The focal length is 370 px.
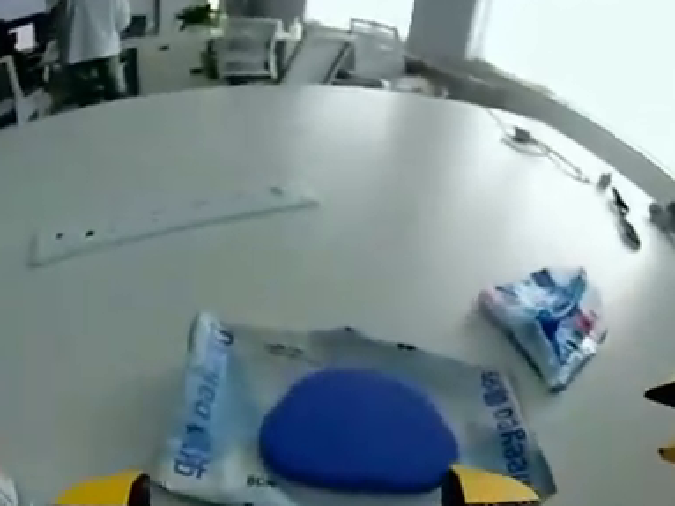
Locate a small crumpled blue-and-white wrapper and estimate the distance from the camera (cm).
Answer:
(550, 316), 26.8 cm

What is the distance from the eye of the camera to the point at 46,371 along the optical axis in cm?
17.8

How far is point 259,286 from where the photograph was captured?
0.916 feet

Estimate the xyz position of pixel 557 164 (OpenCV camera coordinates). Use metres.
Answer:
(0.602, -0.261, 0.877)

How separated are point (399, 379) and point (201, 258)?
184mm

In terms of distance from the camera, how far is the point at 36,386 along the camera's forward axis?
6.57 inches

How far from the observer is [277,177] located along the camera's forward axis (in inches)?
17.22

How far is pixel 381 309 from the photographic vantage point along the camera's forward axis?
11.18 inches

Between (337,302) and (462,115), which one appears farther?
(462,115)

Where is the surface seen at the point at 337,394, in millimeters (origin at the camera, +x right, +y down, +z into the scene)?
(1, 79, 200)

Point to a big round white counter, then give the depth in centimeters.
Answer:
[425, 219], 41.8 centimeters

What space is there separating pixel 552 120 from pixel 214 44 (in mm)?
2573

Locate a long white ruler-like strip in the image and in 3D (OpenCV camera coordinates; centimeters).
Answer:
(170, 219), at (-15.9, -3.6, 33.4)

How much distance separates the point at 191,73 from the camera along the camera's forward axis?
268.4 cm

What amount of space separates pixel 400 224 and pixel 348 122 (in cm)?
36.1

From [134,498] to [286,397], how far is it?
0.122 m

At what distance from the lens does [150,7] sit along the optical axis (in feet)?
12.663

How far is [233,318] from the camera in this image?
0.248 meters

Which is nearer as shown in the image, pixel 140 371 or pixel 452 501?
pixel 452 501
